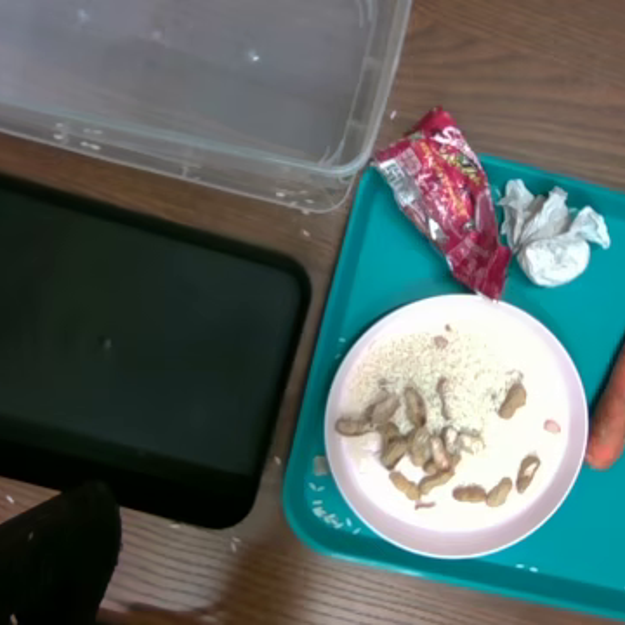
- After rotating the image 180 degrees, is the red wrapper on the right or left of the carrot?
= right
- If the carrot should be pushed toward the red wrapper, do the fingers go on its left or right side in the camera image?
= right
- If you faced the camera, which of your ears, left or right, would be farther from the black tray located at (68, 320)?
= left
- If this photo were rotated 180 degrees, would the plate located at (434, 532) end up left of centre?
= yes
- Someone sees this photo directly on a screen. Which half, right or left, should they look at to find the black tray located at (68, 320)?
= left
